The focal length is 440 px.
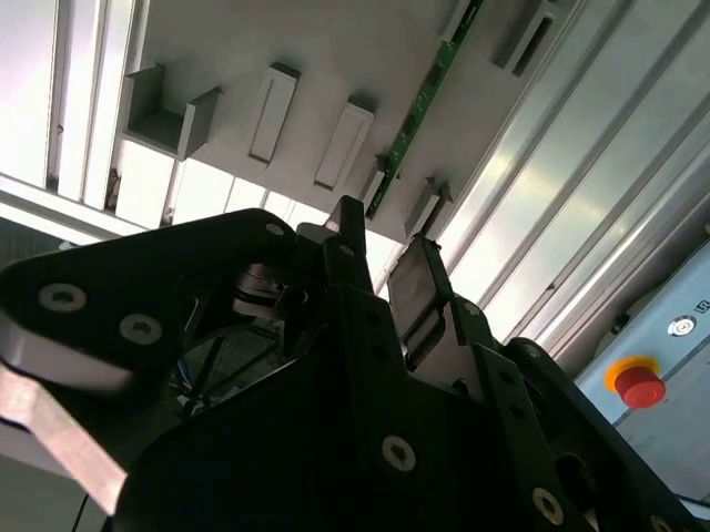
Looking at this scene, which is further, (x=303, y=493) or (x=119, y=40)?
(x=119, y=40)

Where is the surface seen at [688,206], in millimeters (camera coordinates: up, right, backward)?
(37, 224, -290)

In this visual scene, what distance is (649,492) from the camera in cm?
8.8

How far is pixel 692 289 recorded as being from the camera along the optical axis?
0.912 ft

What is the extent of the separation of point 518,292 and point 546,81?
151 mm

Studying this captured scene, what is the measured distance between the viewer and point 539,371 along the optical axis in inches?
4.54

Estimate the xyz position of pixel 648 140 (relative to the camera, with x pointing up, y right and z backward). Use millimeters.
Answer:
(76, 182, -268)

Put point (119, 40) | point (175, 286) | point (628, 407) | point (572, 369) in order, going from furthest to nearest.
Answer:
point (572, 369) → point (628, 407) → point (119, 40) → point (175, 286)

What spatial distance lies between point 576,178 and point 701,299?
0.369 ft

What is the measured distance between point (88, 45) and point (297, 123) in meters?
0.130

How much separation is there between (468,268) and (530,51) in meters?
0.152

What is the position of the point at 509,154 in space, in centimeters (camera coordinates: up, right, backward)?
(6.8, 9.9, -27.7)

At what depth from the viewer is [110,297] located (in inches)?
2.85

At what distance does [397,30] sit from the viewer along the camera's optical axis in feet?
0.775

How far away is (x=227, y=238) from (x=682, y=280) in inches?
11.74

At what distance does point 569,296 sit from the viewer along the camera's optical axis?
1.089ft

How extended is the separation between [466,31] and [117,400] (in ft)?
0.723

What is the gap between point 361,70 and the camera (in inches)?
9.73

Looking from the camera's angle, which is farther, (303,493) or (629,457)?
(629,457)

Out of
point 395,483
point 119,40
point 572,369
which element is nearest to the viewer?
point 395,483

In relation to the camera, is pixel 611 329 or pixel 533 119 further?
pixel 611 329

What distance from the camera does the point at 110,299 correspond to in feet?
0.236

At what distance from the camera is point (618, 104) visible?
0.258 metres
